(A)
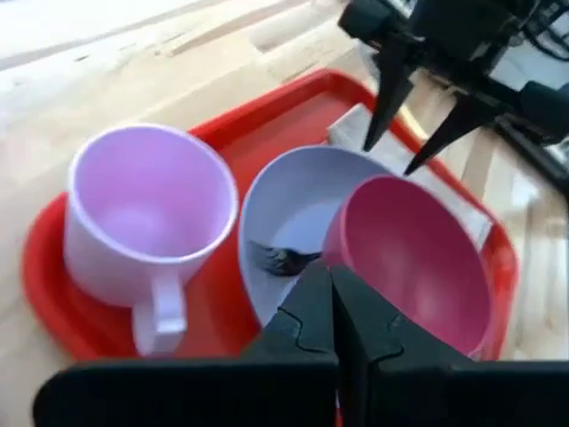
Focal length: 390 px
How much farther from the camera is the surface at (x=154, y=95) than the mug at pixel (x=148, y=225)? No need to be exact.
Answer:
3 inches
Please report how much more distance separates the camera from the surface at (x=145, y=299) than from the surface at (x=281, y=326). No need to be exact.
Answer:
6 inches
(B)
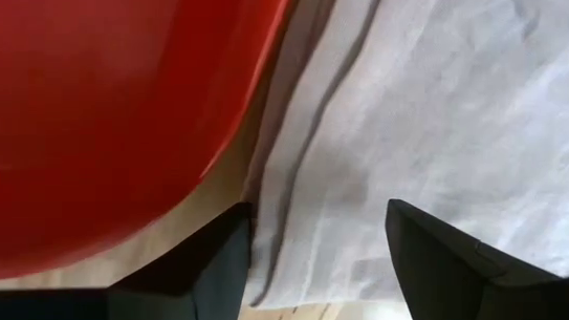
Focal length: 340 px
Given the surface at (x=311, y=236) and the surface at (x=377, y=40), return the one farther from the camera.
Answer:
the surface at (x=311, y=236)
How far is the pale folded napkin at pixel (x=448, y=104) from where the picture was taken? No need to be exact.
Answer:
4 inches
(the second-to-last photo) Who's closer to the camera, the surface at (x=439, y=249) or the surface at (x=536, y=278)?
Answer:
the surface at (x=439, y=249)
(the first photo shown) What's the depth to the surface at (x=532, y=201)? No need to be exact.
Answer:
25 inches
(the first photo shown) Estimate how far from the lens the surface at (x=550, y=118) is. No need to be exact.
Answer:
10 inches
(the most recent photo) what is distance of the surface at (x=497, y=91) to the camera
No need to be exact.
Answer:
4 inches
